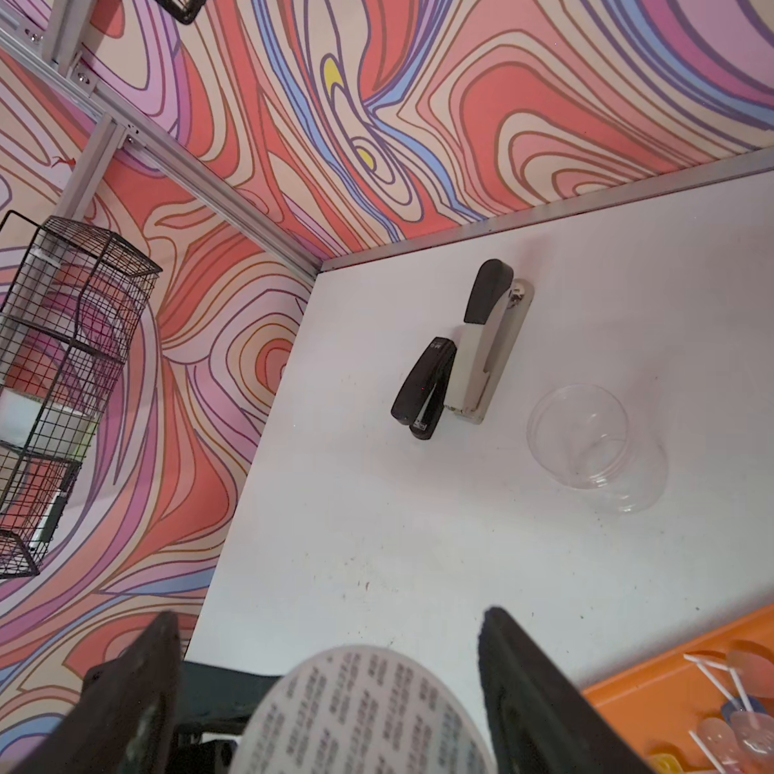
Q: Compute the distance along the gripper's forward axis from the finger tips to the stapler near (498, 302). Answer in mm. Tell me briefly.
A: 364 millimeters ahead.
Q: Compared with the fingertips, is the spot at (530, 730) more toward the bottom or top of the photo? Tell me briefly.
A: The spot at (530, 730) is nearer the bottom of the photo than the fingertips.
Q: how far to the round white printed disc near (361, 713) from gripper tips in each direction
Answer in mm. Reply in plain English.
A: 5 millimeters to the right, 2 millimeters down and 14 millimeters back in the gripper frame.
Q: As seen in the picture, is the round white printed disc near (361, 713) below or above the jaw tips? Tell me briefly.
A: The round white printed disc near (361, 713) appears below the jaw tips in the picture.
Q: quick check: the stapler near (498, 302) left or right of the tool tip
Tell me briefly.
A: From what I can see, right.
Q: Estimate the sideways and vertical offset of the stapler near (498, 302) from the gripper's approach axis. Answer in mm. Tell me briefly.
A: Move 162 millimeters to the right and 36 millimeters down.
